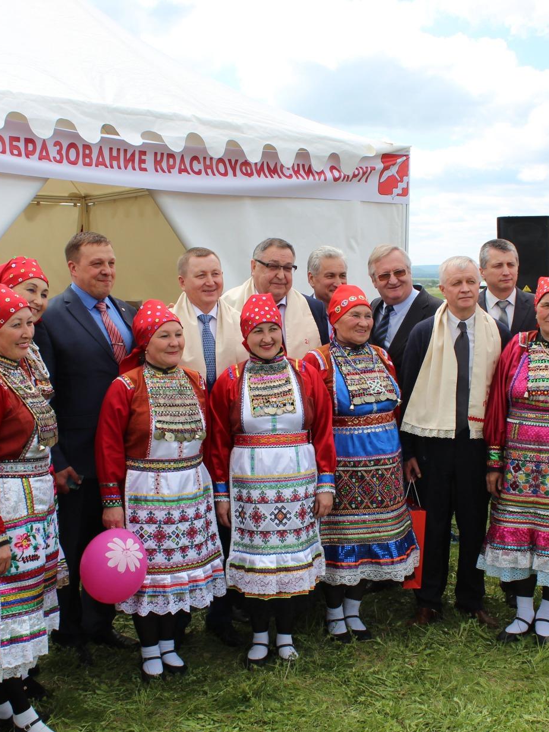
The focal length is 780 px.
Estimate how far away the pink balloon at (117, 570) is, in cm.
318.6
